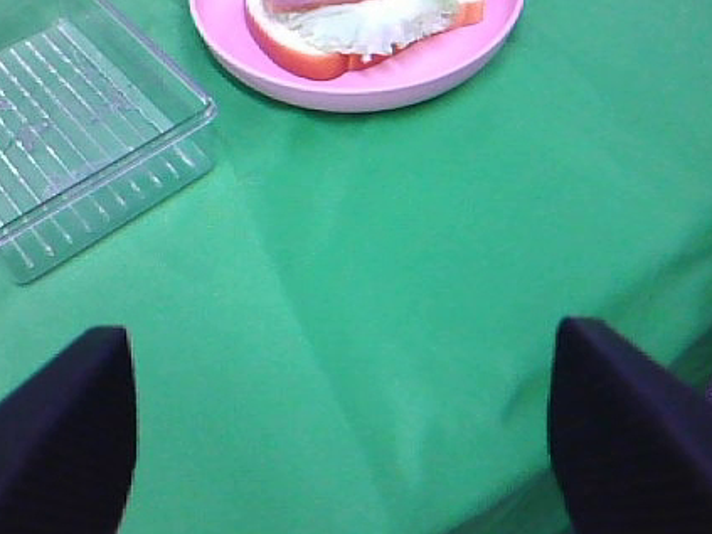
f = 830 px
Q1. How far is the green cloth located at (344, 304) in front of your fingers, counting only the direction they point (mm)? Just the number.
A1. 254

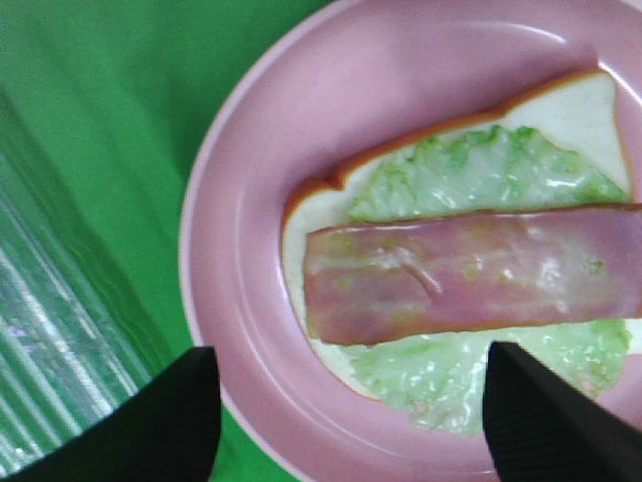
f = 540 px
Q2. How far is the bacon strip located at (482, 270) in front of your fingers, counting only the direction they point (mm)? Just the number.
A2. 72

